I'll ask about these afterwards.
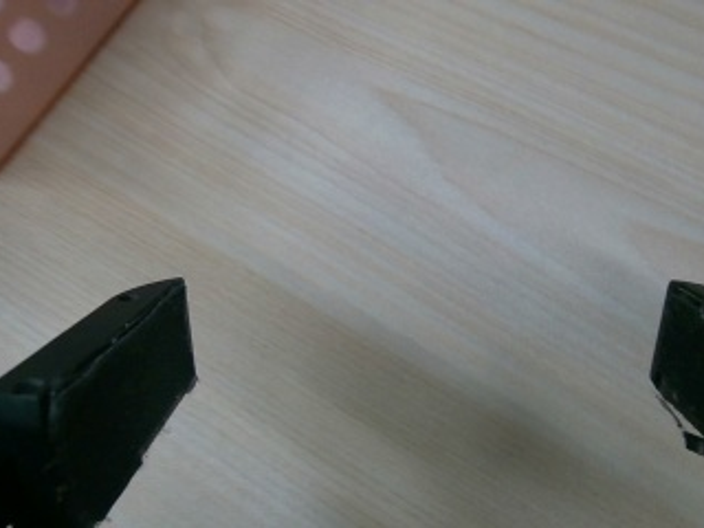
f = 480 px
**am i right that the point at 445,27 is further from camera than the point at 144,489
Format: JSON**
{"estimate": true}

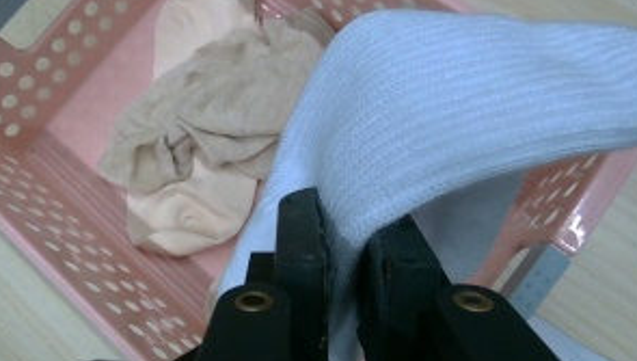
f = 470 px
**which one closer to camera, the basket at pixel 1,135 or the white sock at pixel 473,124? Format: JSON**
{"estimate": "white sock"}

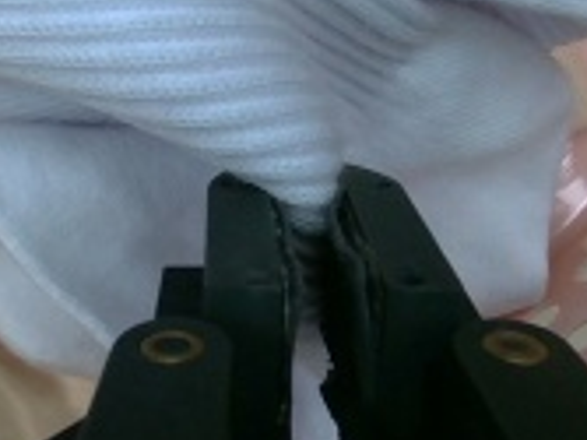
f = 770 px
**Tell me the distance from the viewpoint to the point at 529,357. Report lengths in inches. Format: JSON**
{"estimate_in": 3}

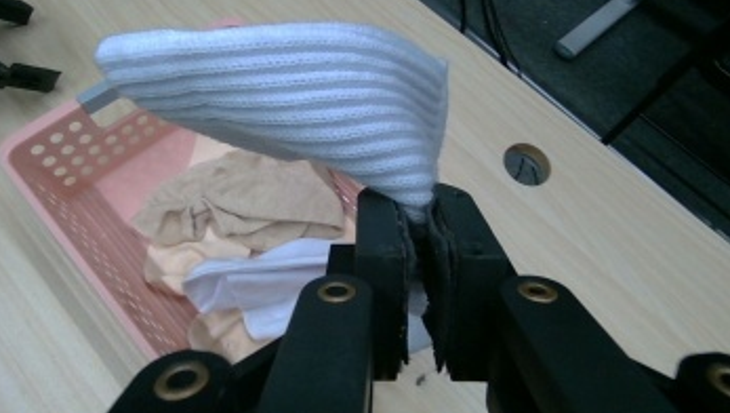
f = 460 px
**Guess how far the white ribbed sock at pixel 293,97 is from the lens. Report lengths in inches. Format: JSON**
{"estimate_in": 3}

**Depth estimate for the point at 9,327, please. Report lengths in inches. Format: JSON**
{"estimate_in": 14}

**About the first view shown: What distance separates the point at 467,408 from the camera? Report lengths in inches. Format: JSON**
{"estimate_in": 5}

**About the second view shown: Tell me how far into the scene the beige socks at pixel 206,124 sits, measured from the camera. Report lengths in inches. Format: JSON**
{"estimate_in": 11}

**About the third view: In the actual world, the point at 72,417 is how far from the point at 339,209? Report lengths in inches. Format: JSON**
{"estimate_in": 3}

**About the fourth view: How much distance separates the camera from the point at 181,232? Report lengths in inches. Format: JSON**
{"estimate_in": 15}

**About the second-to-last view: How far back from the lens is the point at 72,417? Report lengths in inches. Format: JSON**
{"estimate_in": 6}

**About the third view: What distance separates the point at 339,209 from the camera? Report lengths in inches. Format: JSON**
{"estimate_in": 4}

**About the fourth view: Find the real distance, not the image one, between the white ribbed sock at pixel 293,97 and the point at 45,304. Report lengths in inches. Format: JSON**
{"estimate_in": 15}

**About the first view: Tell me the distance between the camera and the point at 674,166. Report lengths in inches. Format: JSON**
{"estimate_in": 5}

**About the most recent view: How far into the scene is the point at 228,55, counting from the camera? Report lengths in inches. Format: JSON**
{"estimate_in": 3}

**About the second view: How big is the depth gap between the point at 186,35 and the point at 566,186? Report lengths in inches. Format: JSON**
{"estimate_in": 4}

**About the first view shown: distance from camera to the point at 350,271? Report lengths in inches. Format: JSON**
{"estimate_in": 5}

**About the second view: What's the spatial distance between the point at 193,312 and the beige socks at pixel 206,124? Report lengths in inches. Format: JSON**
{"estimate_in": 4}

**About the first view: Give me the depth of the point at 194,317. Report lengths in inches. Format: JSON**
{"estimate_in": 6}

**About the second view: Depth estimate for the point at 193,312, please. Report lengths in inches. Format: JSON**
{"estimate_in": 10}

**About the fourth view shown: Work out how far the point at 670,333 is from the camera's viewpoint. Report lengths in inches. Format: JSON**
{"estimate_in": 16}

